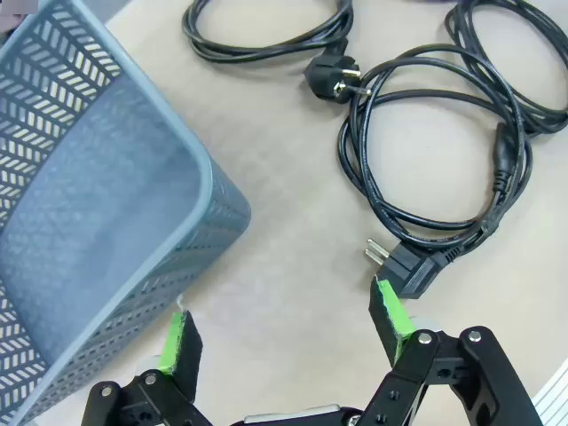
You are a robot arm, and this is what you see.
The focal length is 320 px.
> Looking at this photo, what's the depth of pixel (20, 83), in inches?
7
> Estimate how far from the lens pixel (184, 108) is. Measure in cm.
26
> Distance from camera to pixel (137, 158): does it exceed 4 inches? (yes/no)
Yes.
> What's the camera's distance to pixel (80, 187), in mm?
260
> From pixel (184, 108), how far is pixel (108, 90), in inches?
4
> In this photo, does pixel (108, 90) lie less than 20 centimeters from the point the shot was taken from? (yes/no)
No.
